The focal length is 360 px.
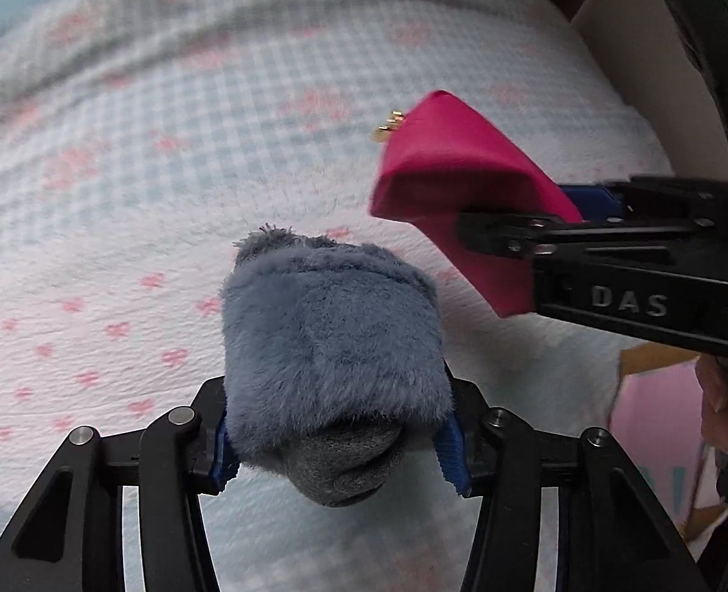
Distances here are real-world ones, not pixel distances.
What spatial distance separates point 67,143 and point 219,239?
174 mm

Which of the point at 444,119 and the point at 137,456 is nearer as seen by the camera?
the point at 137,456

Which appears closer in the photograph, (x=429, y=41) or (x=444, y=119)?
(x=444, y=119)

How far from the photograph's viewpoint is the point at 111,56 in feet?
0.666

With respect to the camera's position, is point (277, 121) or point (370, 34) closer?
point (277, 121)

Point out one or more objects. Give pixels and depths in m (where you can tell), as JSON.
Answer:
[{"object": "pale checked bedspread", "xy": [109, 183], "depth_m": 0.204}, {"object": "red pouch", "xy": [450, 183], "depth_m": 0.123}, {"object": "grey furry pouch", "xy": [329, 344], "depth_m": 0.081}, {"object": "pink box", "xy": [653, 425]}]

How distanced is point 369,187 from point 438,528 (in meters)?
0.246

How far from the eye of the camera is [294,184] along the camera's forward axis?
0.785 feet

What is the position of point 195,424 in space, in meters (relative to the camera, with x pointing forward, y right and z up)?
(0.075, -0.040, -0.032)

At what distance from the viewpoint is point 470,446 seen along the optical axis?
0.253 feet

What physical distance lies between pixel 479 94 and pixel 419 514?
37.0 cm

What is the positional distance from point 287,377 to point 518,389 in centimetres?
21.3

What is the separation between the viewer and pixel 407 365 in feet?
0.275

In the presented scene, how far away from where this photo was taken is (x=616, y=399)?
255 mm

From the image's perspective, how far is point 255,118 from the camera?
0.799 feet

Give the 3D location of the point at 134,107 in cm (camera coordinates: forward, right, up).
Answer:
(21.9, -18.9, 15.2)

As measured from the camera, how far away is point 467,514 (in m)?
0.204

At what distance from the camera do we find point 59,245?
0.602 ft
